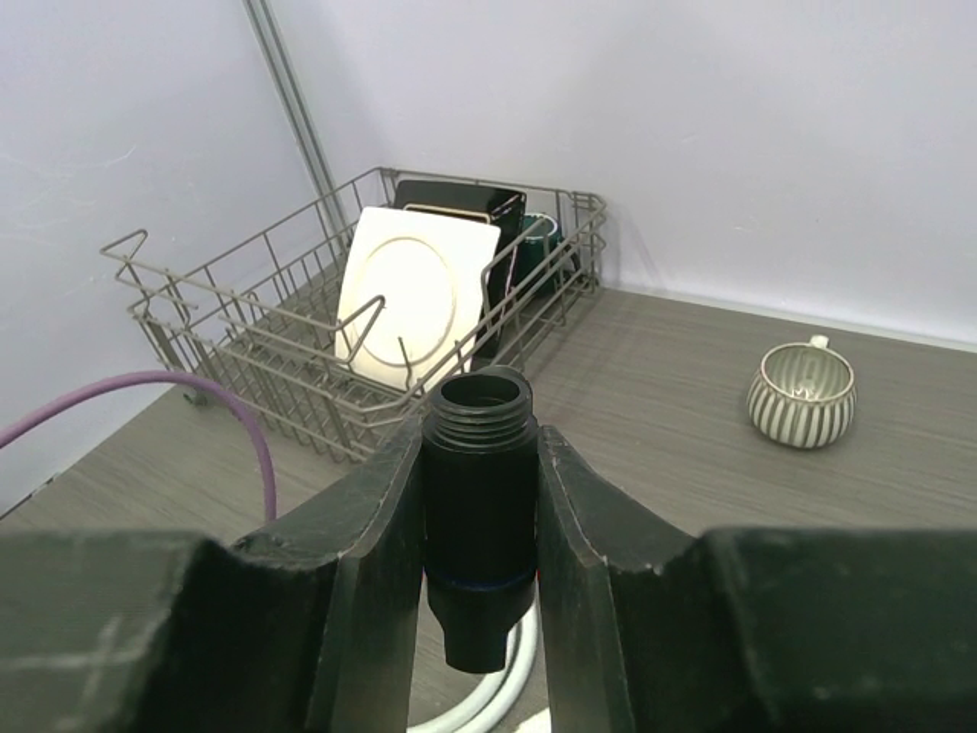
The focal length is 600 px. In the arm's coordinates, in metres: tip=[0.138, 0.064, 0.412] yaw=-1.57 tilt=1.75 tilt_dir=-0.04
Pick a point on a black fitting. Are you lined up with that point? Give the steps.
Black fitting: pixel (480, 454)
Where the gripper would land if lowered vertically: below the picture
Error right in the picture ~ 0.005 m
Error up in the picture ~ -0.026 m (as if seen from straight overhead; perspective puts the point's pixel above the landing spot)
Picture right, in the arm's axes = (cos(yaw), sin(yaw)) = (cos(-1.57), sin(-1.57)) = (0.001, -1.000)
Picture up, in the arm's axes = (-sin(yaw), cos(yaw)) = (1.000, 0.001)
Move = error right * picture right + error up * picture up = 0.005 * (0.001, -1.000) + (-0.026) * (1.000, 0.001) = (-0.026, -0.005) m
New position = tip + move = (0.138, 0.064) + (-0.026, -0.005) = (0.112, 0.059) m
Length of the move = sqrt((-0.026)**2 + (-0.005)**2) = 0.026 m
Lined up (within 0.02 m)? 0.026 >= 0.02, so no
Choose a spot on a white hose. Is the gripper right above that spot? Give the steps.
White hose: pixel (496, 694)
Where the gripper would land if lowered vertically: below the picture
Error right in the picture ~ -0.070 m
Error up in the picture ~ 0.095 m
Picture right, in the arm's axes = (cos(yaw), sin(yaw)) = (cos(-1.57), sin(-1.57)) = (0.001, -1.000)
Picture up, in the arm's axes = (-sin(yaw), cos(yaw)) = (1.000, 0.001)
Move = error right * picture right + error up * picture up = -0.070 * (0.001, -1.000) + 0.095 * (1.000, 0.001) = (0.095, 0.070) m
New position = tip + move = (0.138, 0.064) + (0.095, 0.070) = (0.233, 0.134) m
Length of the move = sqrt(0.095**2 + 0.070**2) = 0.118 m
Lined up (within 0.02 m)? 0.118 >= 0.02, so no
